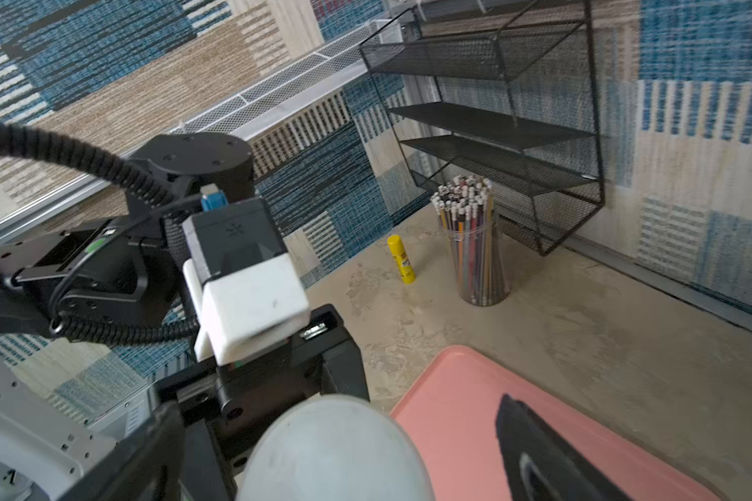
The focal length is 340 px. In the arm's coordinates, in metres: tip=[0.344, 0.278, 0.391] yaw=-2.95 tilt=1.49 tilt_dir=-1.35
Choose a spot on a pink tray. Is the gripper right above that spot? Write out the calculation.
Pink tray: pixel (445, 412)
Spot straight below the gripper: (354, 440)
Offset right in the picture ≈ 0.000 m
Offset up in the picture ≈ 0.215 m
Picture right, in the arm's axes = (cos(yaw), sin(yaw)) = (cos(-2.95), sin(-2.95)) = (-0.982, -0.190)
Picture up, in the arm's axes = (-sin(yaw), cos(yaw)) = (0.190, -0.982)
Move = offset right * picture right + offset up * picture up = 0.000 * (-0.982, -0.190) + 0.215 * (0.190, -0.982) = (0.041, -0.211) m
New position = tip + move = (0.344, 0.278) + (0.041, -0.211) = (0.385, 0.067) m
Distance to move = sqrt(0.041^2 + (-0.211)^2) = 0.215 m
Lined up (within 0.02 m)? 0.215 >= 0.02, so no
